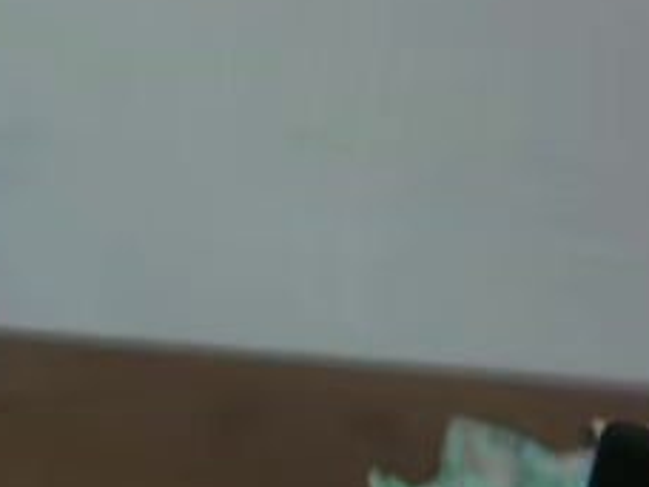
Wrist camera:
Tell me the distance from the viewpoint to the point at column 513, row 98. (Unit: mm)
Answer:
I'd estimate 619 mm.
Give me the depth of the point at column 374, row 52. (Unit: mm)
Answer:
Maybe 598 mm.
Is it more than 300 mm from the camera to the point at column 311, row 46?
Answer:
Yes
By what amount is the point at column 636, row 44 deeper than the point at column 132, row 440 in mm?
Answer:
The gap is 86 mm.
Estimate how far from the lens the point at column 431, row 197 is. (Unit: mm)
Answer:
Estimated at 635 mm.
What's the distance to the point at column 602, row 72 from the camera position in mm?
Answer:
The point at column 602, row 72 sits about 620 mm away.
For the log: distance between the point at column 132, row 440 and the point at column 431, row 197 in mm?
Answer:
Approximately 250 mm.
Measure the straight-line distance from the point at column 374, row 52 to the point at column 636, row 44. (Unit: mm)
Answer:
I get 155 mm.
